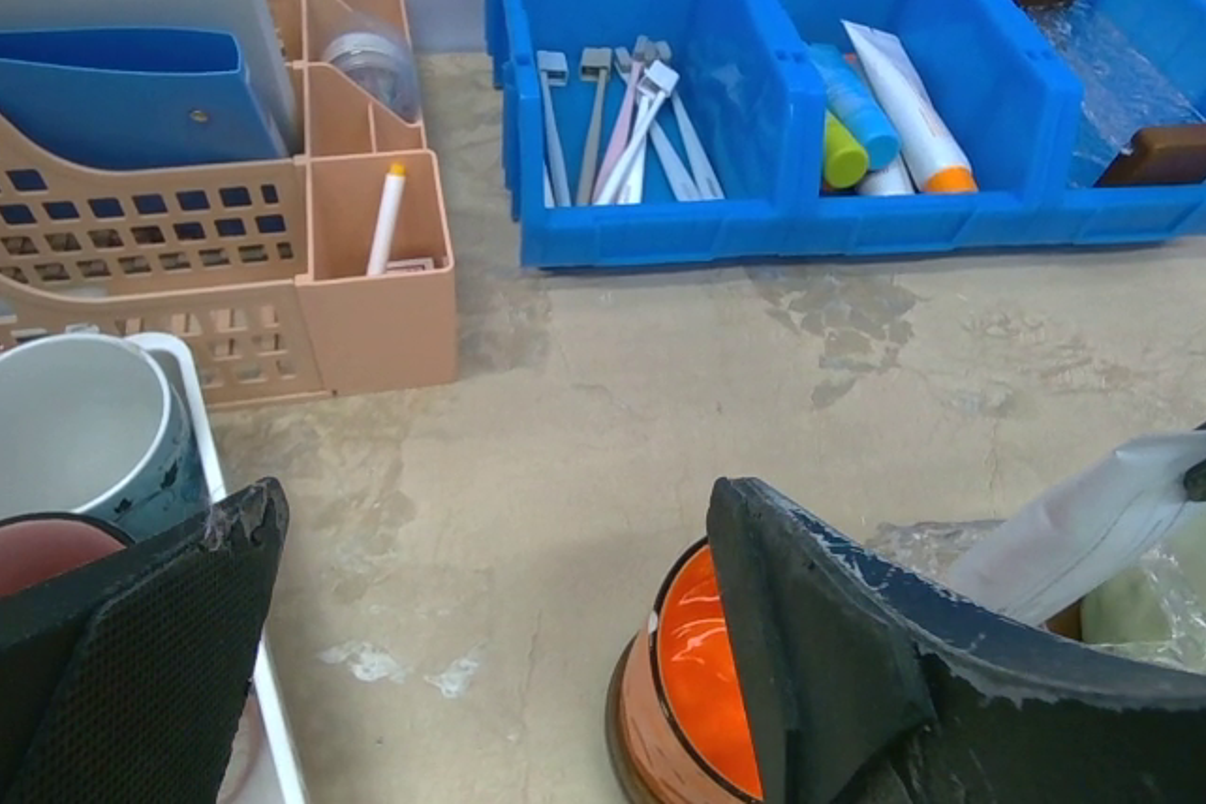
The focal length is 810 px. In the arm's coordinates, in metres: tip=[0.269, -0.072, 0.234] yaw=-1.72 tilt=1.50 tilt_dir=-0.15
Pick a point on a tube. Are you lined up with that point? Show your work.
Tube: pixel (934, 156)
Going straight down, the gripper lands at: (499, 765)
Offset right in the image ≈ 0.247 m
Offset up in the image ≈ 0.327 m
Image right, in the arm's axes = (cos(yaw), sin(yaw)) = (cos(-1.72), sin(-1.72)) = (-0.149, -0.989)
Image up, in the arm's axes = (-sin(yaw), cos(yaw)) = (0.989, -0.149)
Move = offset right × image right + offset up × image up = 0.247 × (-0.149, -0.989) + 0.327 × (0.989, -0.149) = (0.287, -0.293) m
New position = tip + move = (0.269, -0.072) + (0.287, -0.293) = (0.556, -0.365) m
Length of the move = √(0.287² + (-0.293)²) = 0.410 m
Lined up (within 0.02 m)? 0.410 ≥ 0.02, so no
